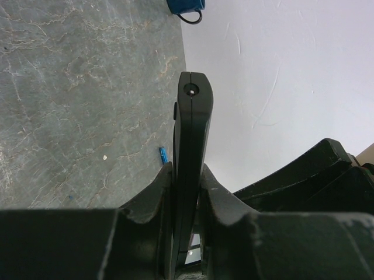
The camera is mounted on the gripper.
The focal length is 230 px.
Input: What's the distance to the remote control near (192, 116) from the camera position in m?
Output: 0.083 m
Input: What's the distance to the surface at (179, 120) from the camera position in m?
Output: 0.084 m
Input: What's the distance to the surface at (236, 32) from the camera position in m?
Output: 0.689 m
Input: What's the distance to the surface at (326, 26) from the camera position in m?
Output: 0.634 m
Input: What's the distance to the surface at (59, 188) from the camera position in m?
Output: 0.220 m
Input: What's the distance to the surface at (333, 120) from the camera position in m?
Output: 0.678 m
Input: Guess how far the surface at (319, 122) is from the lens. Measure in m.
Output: 0.688 m
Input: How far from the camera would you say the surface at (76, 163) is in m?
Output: 0.243 m
